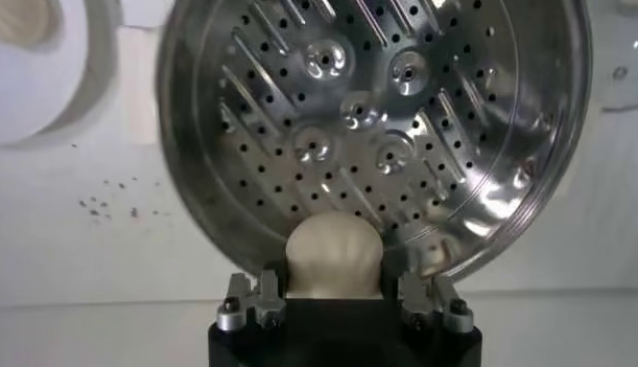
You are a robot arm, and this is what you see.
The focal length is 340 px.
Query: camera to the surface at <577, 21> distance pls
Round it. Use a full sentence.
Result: The distance between the lens and the surface at <577, 21> is 22 centimetres.
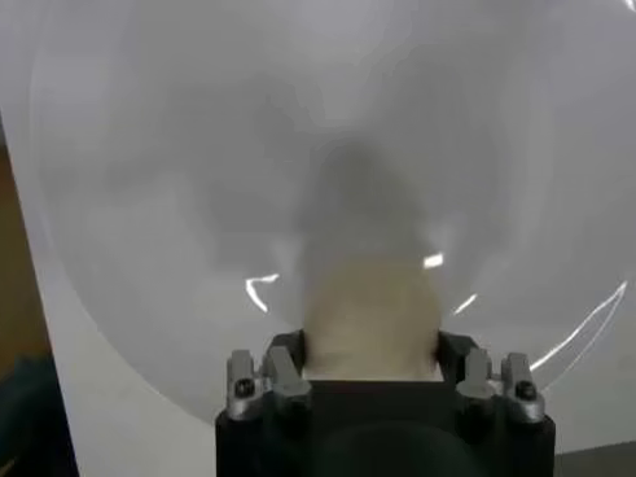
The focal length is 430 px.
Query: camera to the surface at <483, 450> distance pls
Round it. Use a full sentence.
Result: The distance between the lens and the surface at <483, 450> is 13 centimetres.
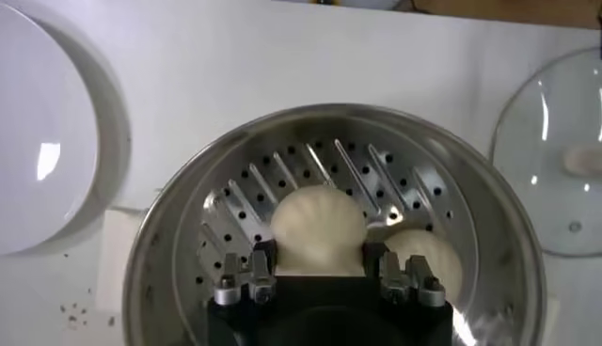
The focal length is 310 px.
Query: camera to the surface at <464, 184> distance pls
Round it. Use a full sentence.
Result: The distance between the lens and the surface at <464, 184> is 27 centimetres.
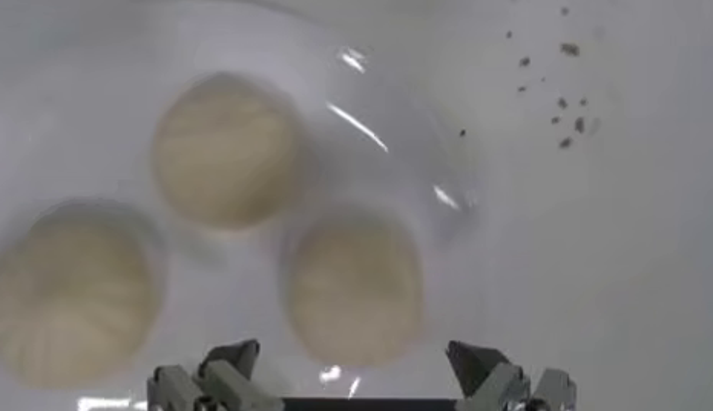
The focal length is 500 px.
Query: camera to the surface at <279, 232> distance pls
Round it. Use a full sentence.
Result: The distance between the lens and the surface at <279, 232> is 30 centimetres.
